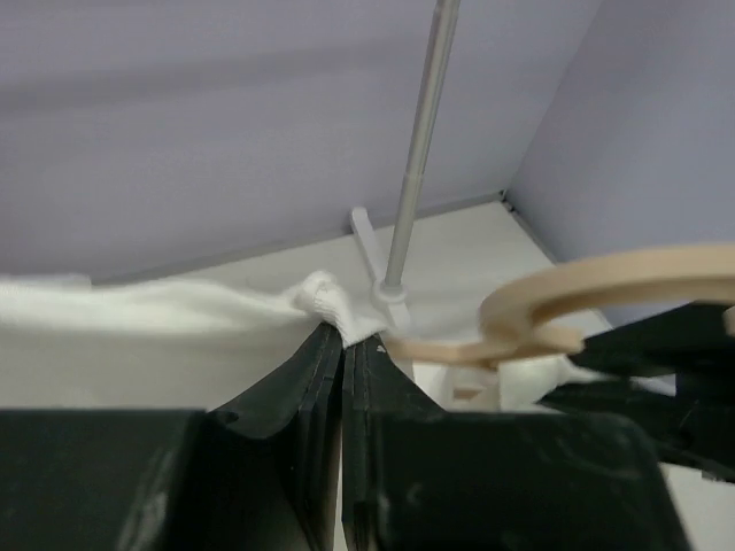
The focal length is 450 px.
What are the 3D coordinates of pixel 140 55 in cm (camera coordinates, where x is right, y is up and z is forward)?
(-23.8, 24.3, 47.5)

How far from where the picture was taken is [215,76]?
0.53 m

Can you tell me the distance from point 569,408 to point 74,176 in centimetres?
59.3

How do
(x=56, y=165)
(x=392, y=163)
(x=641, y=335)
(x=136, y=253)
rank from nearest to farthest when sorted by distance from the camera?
1. (x=641, y=335)
2. (x=56, y=165)
3. (x=136, y=253)
4. (x=392, y=163)

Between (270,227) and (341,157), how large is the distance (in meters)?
0.17

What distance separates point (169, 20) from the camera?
0.46 meters

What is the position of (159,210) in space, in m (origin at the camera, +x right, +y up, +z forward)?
(-0.289, 0.101, 0.632)

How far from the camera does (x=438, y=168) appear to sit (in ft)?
2.67

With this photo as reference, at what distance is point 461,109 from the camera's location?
72.9 cm

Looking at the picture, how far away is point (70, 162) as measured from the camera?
529mm

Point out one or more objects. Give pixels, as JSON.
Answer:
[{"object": "hanger hook", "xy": [574, 301]}]

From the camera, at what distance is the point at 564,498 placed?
30 millimetres

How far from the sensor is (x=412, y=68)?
0.63 metres

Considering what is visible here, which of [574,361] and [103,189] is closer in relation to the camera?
[574,361]

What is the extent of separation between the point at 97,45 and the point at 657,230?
775 mm

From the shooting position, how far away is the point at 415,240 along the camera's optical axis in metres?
0.84

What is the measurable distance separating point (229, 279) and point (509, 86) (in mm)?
555

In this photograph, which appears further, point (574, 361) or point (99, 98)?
point (99, 98)
